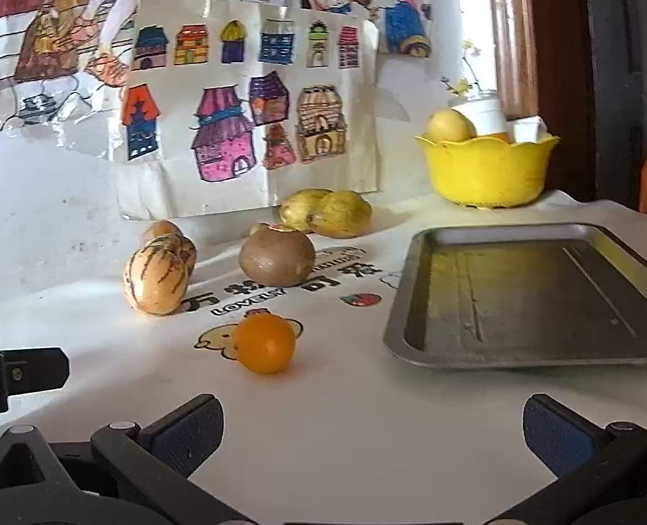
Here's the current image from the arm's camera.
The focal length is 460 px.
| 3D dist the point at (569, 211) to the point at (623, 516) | 0.618 metres |
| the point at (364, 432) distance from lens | 0.197 metres |
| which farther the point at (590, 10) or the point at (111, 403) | the point at (590, 10) |
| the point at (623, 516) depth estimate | 0.049 metres |
